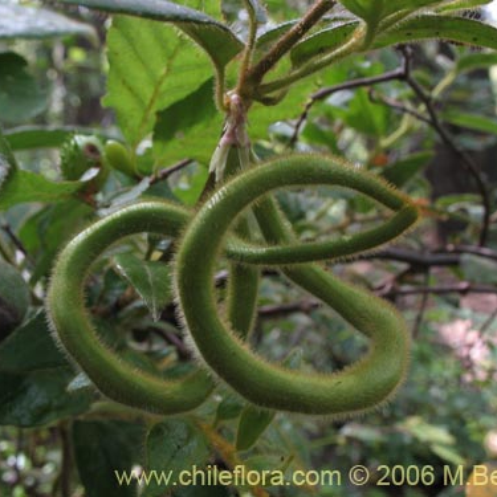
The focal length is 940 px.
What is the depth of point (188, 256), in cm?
16.8
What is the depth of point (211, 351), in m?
0.169
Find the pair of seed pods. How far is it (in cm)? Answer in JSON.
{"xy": [243, 293], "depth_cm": 18.7}
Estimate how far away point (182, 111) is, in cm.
23.1
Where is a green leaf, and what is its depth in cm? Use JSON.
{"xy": [5, 381], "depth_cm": 22.2}
